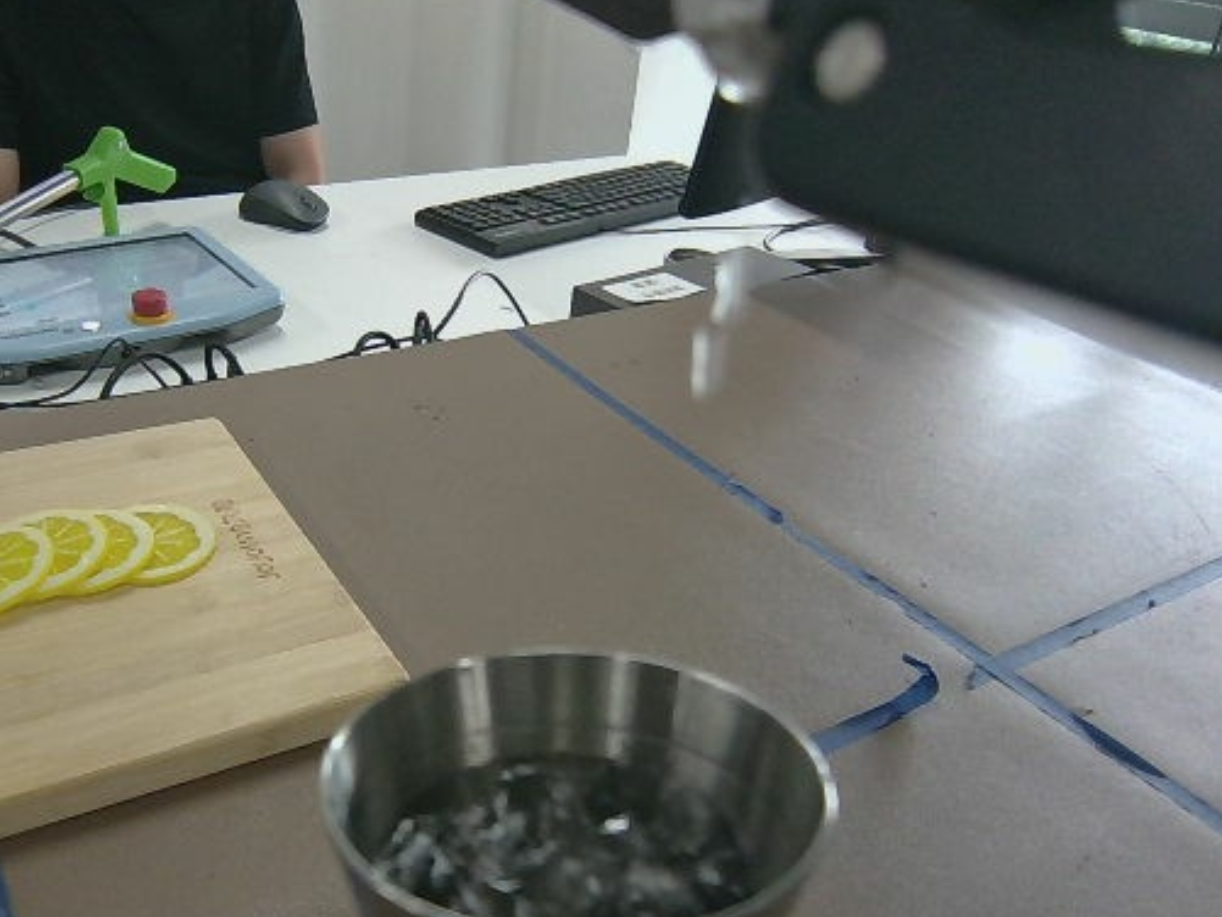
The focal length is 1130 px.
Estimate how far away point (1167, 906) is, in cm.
38.1
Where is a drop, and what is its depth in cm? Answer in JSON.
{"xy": [703, 376], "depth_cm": 72.9}
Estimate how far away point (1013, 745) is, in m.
0.45
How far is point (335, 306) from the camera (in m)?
1.06
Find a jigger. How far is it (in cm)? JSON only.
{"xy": [576, 847], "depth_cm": 14.2}
